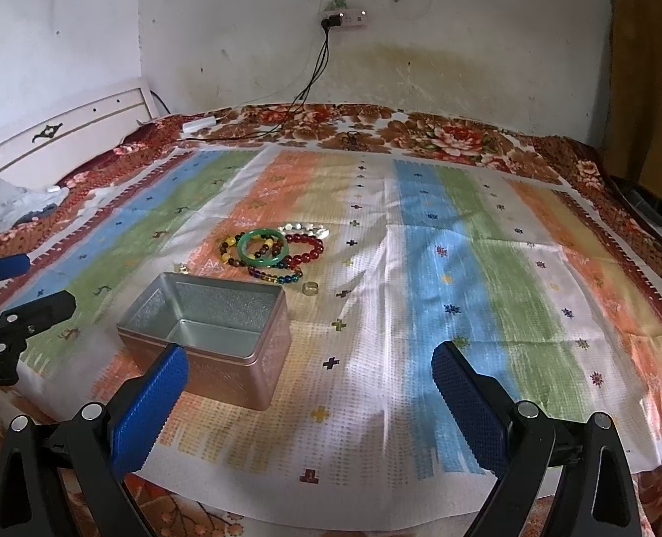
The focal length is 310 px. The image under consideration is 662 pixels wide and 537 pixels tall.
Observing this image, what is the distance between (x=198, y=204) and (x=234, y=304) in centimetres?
36.1

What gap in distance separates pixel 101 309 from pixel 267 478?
11.99 inches

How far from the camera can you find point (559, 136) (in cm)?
87.9

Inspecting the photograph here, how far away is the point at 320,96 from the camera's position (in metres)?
1.07

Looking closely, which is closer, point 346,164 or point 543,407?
point 543,407

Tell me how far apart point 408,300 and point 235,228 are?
12.11 inches

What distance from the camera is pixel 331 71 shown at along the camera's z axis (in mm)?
1005

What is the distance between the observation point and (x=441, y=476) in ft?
0.60

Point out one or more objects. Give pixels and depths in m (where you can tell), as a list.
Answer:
- white headboard (43, 148)
- floral bedspread (416, 128): 0.962 m
- small yellow ring (310, 288)
- green bangle (263, 248)
- power strip (344, 17): 0.829 m

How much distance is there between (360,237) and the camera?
1.574ft

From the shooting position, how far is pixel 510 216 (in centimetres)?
57.9

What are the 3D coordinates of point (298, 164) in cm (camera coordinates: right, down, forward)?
(-8.2, -26.7, 75.1)

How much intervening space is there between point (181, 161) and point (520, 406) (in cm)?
95.5

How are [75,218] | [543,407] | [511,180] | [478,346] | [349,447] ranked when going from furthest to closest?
[511,180] → [75,218] → [478,346] → [543,407] → [349,447]

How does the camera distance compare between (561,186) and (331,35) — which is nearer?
(561,186)

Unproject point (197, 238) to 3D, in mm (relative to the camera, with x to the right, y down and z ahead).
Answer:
(-218, -49, 467)

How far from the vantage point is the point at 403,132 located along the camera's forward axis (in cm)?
96.2

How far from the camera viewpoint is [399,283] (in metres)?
0.40
